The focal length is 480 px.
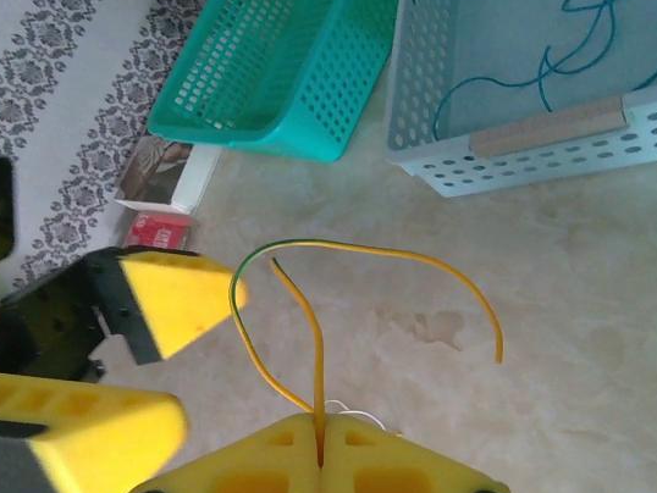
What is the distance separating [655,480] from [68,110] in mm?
754

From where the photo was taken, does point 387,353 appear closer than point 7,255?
No

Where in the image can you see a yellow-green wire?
(351,248)

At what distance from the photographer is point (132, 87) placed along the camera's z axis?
2.405ft

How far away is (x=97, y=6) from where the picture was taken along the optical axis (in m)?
0.681

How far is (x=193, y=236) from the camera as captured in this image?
0.602 metres

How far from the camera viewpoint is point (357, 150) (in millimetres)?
474

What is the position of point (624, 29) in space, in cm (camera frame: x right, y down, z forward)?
(20.8, -15.2, 34.5)

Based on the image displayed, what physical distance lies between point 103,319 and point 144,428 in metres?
0.132

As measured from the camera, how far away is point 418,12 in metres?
0.394

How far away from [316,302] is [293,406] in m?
0.093

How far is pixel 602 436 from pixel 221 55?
21.69 inches

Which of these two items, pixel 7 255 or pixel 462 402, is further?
pixel 462 402

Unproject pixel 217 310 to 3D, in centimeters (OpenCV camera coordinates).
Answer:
(-5.5, 3.2, 23.8)

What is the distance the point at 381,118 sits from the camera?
1.545ft

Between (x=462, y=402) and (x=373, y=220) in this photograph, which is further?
(x=373, y=220)

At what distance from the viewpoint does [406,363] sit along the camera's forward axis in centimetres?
35.4

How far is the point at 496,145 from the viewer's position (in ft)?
0.933
